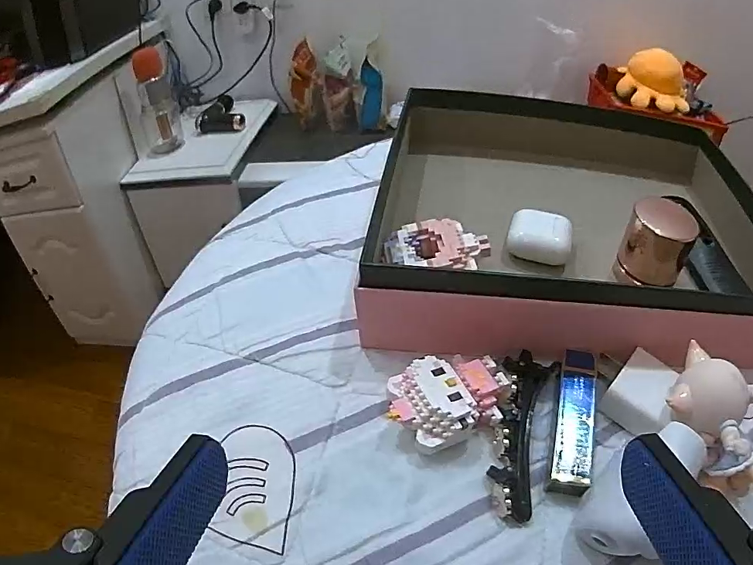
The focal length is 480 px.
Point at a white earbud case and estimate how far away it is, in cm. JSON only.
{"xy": [538, 235], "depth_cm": 30.4}
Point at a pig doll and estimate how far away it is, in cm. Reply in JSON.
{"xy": [726, 411], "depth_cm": 18.4}
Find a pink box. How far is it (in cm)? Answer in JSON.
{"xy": [587, 326], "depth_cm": 24.1}
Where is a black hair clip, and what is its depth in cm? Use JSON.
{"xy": [517, 442], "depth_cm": 21.6}
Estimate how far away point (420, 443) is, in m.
0.211
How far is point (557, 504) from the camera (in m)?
0.202
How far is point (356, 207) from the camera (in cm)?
35.8
